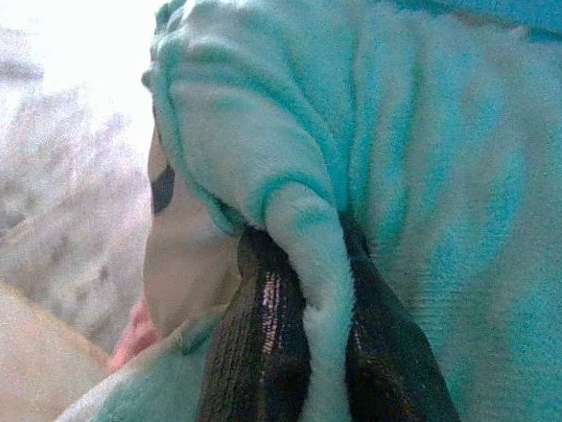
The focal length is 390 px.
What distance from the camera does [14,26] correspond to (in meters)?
1.078

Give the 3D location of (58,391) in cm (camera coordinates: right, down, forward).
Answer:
(-26.9, 21.9, 46.6)

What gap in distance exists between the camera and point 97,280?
57.6 cm

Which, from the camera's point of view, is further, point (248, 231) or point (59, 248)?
point (59, 248)

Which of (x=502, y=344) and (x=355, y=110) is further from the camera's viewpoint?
(x=355, y=110)

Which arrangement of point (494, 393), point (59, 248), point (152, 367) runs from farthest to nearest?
point (59, 248) → point (152, 367) → point (494, 393)

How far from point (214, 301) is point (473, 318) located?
6.9 cm

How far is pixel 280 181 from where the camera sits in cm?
7.5

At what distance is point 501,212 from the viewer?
3.44 inches

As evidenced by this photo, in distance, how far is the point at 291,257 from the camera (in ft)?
0.222

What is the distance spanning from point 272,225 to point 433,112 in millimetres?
64

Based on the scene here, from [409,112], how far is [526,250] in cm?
4.7

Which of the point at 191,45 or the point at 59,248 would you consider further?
the point at 59,248

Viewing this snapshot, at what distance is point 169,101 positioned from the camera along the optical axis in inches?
4.16

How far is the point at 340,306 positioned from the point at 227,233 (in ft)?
0.139

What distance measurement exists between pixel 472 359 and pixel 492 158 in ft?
0.165

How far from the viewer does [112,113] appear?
0.871 meters

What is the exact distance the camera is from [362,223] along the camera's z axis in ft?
0.310

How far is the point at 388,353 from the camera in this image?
0.058 m

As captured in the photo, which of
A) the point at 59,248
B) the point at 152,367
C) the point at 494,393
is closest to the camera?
the point at 494,393

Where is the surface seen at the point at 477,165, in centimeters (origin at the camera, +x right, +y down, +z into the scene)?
(4.8, -1.1, 9.7)

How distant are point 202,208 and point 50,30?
129.3cm

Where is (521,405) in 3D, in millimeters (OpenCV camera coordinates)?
(40, 33, 66)
